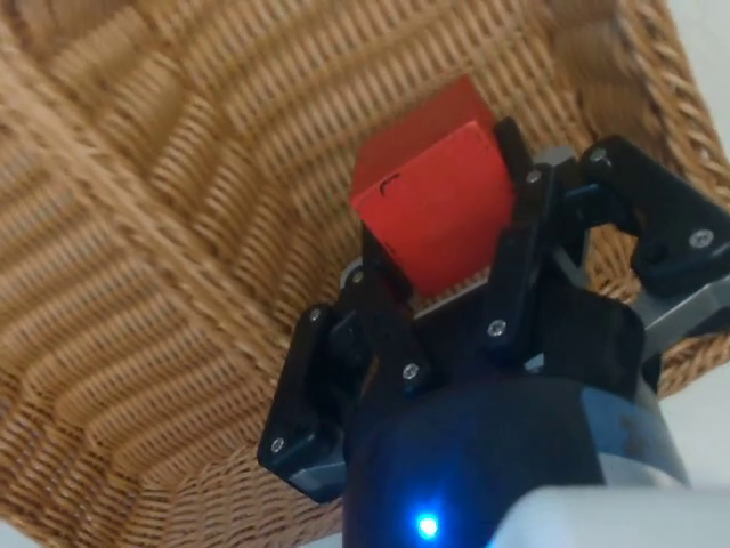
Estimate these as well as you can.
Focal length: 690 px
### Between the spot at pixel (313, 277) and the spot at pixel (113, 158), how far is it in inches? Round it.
4

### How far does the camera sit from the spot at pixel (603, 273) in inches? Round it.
12

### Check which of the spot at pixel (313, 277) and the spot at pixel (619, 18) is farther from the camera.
spot at pixel (313, 277)

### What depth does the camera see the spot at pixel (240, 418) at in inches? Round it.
16

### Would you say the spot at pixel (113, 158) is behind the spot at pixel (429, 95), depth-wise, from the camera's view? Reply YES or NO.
NO

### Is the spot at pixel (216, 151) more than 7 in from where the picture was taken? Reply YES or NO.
YES

